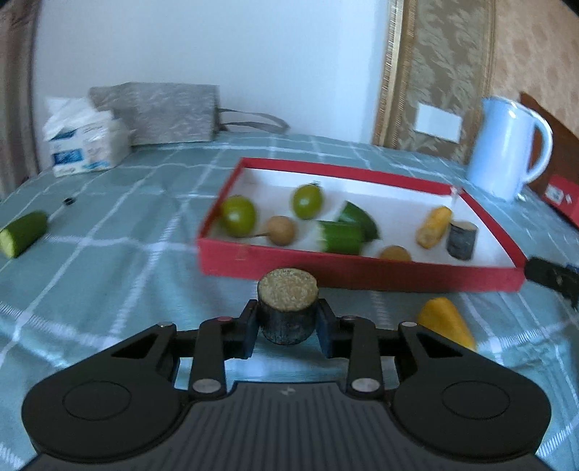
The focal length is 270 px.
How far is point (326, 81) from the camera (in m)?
0.697
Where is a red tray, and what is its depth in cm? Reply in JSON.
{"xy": [248, 259], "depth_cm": 18.5}
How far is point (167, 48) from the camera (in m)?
0.598
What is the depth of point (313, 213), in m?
0.265
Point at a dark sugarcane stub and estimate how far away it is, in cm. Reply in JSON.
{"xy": [286, 291], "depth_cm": 13.9}
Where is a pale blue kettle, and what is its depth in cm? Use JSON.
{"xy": [503, 146], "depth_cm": 44.0}
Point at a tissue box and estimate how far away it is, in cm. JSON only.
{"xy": [97, 146], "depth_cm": 34.1}
